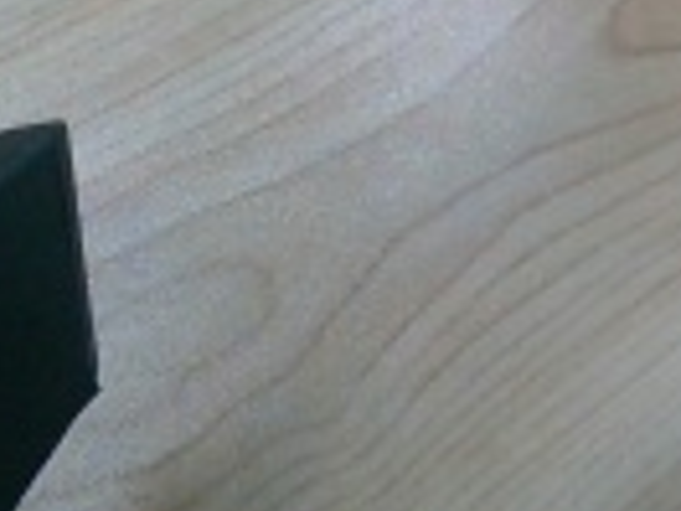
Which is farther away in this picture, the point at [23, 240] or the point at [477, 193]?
The point at [477, 193]

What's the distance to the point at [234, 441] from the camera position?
Approximately 0.120 m

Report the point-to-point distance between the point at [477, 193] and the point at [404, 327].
Approximately 0.019 m

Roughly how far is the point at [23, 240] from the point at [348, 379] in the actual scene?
Approximately 0.046 m

